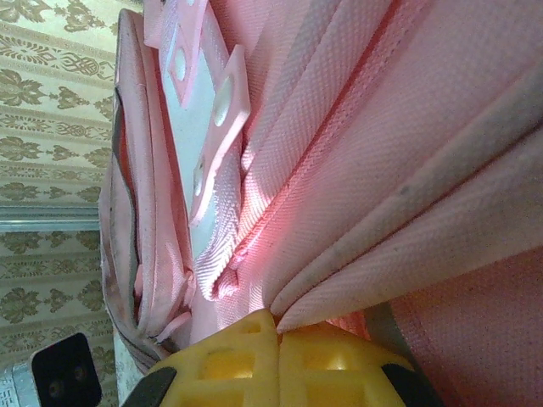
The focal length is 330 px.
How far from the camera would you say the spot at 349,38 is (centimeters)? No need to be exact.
It's 7 cm away.

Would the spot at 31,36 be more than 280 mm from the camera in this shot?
Yep

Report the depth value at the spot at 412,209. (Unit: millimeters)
Somewhere near 60 mm.

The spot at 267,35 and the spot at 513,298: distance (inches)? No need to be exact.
Roughly 4 in.

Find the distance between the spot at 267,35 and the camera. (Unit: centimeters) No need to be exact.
10 cm from the camera.

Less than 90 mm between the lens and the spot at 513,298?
Yep

